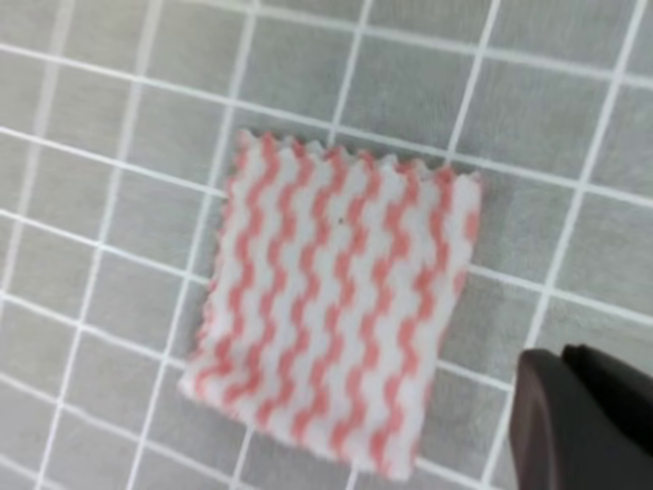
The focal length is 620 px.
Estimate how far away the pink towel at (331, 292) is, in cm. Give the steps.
Actual size ≈ 12.7 cm
Edge pixels: (295, 444), (365, 153)
Size in the image = √((365 − 295)² + (444 − 153)²) = 299 px
Distance = focal length × actual size / size in the image = 620 × 12.7 / 299 = 26.3 cm
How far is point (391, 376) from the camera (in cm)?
25.4
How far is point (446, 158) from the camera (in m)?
0.250
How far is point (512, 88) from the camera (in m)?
0.242
